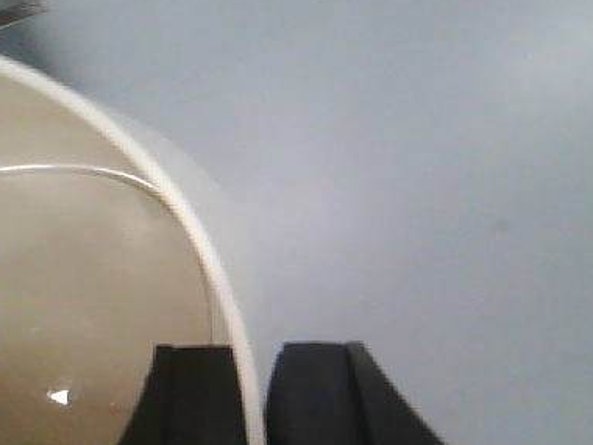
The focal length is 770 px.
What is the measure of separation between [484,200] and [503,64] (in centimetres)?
24.6

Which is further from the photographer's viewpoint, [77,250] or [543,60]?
[543,60]

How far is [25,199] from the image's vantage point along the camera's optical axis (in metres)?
0.19

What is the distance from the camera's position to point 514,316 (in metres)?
1.21

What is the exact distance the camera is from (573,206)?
48.71 inches

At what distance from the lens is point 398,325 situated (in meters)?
1.22

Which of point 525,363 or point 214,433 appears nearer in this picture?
point 214,433

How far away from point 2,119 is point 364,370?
9.0 cm

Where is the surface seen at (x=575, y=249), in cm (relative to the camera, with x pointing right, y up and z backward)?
(43.0, -4.0, -122.8)

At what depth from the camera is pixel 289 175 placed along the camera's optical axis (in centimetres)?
129.5

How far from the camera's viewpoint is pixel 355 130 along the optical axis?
1.31 m

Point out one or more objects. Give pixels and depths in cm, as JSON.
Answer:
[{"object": "grey floor", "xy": [462, 122], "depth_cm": 129.2}]

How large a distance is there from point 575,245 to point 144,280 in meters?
1.13

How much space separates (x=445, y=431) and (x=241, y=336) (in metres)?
1.12

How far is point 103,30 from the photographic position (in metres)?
1.35

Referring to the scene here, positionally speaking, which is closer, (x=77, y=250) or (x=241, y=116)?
(x=77, y=250)

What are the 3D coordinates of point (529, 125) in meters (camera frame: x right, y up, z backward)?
(0.381, 0.160, -1.285)

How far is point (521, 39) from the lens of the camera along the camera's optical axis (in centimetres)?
133.1
